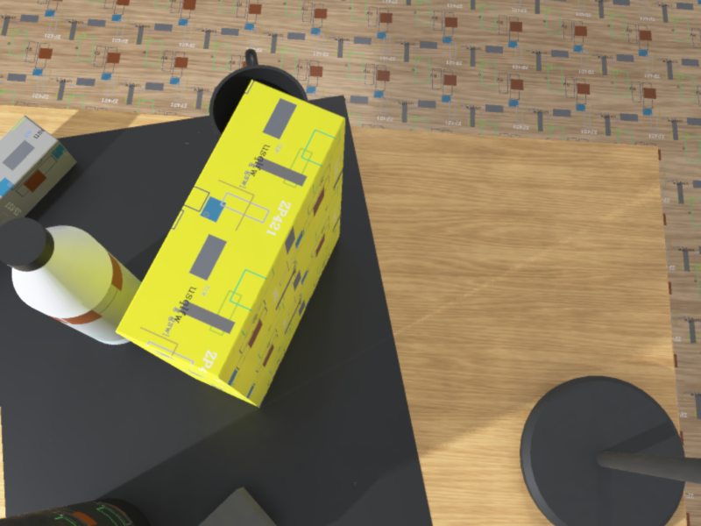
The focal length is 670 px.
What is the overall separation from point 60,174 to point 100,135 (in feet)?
0.17

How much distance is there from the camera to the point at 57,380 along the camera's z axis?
0.56m

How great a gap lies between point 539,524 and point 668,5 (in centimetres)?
168.0

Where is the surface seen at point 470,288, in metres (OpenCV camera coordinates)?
(0.106, 0.023, 0.596)

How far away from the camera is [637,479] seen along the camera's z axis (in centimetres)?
53.9

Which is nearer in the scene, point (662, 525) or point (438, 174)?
point (662, 525)

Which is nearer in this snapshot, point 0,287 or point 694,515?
point 0,287

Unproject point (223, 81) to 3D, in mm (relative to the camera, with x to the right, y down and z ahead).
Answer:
(-101, -144, 537)

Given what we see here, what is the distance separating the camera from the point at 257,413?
0.56 m

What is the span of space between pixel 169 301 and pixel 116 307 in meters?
0.16

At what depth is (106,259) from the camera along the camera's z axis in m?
0.46

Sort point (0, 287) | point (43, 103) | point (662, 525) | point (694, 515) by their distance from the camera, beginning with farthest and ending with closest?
point (43, 103) → point (694, 515) → point (0, 287) → point (662, 525)

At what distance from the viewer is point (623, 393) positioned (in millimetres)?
558

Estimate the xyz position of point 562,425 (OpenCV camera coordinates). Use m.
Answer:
(0.172, 0.132, 0.549)

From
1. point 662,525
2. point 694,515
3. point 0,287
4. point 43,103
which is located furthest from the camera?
point 43,103

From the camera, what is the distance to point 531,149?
63.6cm

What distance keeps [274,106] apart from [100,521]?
292mm

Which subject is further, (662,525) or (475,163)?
(475,163)

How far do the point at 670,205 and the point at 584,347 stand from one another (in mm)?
1212

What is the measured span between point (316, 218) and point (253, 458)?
224mm

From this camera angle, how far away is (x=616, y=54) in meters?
1.74

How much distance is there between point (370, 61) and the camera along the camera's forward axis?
1.71 meters

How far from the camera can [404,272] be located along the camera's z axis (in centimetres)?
59.9
